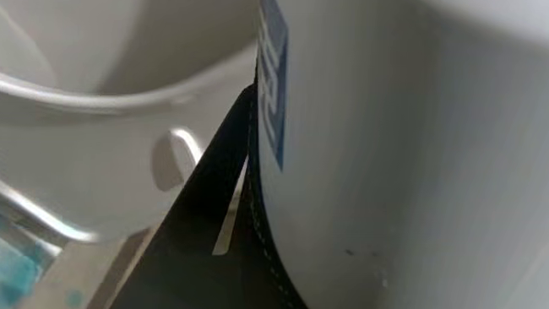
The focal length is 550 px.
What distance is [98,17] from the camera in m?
0.27

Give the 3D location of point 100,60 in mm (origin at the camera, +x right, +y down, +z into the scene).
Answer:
(-87, -48, 282)

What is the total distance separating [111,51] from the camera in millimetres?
279

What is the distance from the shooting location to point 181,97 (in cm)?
28.0

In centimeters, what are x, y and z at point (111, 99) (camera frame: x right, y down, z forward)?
(-8.3, -2.9, 28.7)

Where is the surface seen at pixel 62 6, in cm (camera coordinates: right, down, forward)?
(-10.1, -7.2, 26.8)

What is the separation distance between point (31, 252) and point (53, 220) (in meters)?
0.05

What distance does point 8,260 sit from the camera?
16.30 inches

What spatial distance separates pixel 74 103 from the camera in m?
0.29

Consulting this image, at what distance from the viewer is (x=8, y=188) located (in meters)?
0.37

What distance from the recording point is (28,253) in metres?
0.42

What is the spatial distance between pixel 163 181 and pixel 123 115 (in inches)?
2.13

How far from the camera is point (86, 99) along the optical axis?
289 millimetres

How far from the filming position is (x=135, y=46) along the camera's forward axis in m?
0.28
